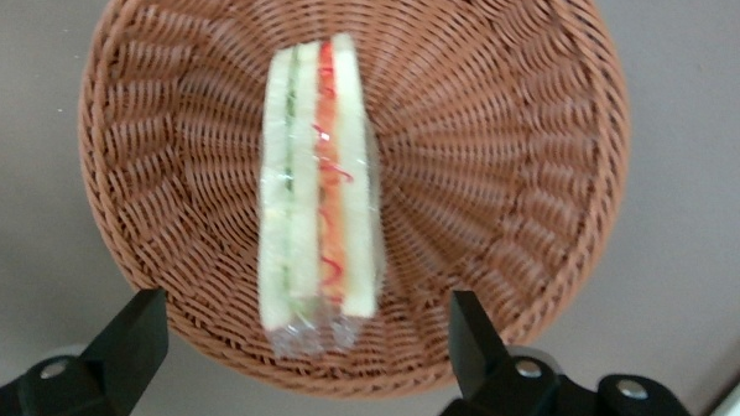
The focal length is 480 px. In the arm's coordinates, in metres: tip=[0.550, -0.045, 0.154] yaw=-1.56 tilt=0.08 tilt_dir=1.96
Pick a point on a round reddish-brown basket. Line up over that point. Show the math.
Round reddish-brown basket: at (494, 84)
Going straight down, the gripper lands at: (324, 250)
Error right in the picture ≈ 0.090 m
Error up in the picture ≈ 0.061 m
Picture right, in the arm's axes = (cos(yaw), sin(yaw)) = (cos(-1.56), sin(-1.56)) = (0.011, -1.000)
Picture up, in the arm's axes = (-sin(yaw), cos(yaw)) = (1.000, 0.011)
Move = error right × picture right + error up × picture up = 0.090 × (0.011, -1.000) + 0.061 × (1.000, 0.011) = (0.062, -0.089) m
Goal = tip + move = (0.550, -0.045) + (0.062, -0.089) = (0.612, -0.134) m
Distance to move = √(0.062² + (-0.089)²) = 0.108 m
Already lined up (within 0.02 m)? 0.108 ≥ 0.02, so no
